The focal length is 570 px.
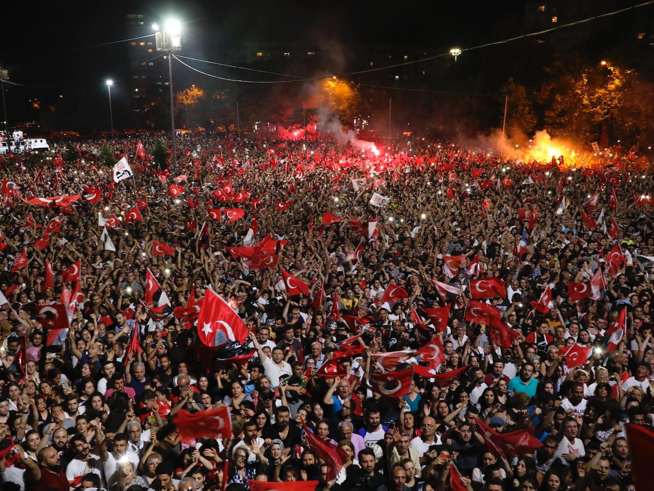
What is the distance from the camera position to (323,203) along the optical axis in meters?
17.4

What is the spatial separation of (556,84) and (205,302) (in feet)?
131

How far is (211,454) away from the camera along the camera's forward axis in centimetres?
515

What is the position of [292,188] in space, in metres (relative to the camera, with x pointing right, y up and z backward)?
(-1.24, 2.04, -20.73)

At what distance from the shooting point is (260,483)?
4.33 meters

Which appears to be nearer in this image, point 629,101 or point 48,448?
point 48,448

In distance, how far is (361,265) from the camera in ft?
35.3

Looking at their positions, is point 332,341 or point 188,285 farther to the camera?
point 188,285

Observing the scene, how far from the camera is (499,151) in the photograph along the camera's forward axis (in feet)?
148

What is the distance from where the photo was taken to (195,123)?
73769mm

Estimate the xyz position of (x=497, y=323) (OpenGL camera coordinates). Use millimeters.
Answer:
(2290, -1039, -7684)

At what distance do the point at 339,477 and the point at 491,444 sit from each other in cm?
140

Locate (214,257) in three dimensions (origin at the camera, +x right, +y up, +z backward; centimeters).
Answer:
(-221, -23, -1132)

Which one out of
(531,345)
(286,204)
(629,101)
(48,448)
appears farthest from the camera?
(629,101)

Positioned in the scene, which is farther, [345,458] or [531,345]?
[531,345]

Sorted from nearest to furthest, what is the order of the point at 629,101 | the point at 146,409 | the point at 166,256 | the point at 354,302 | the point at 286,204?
the point at 146,409, the point at 354,302, the point at 166,256, the point at 286,204, the point at 629,101

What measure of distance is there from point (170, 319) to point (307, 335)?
2102 millimetres

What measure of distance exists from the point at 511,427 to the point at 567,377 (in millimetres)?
1385

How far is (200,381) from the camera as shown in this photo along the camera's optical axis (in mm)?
6322

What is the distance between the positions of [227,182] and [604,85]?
97.3ft

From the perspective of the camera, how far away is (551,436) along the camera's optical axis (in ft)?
17.5

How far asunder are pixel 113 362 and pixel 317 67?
202 feet

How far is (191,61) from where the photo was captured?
76.1 metres
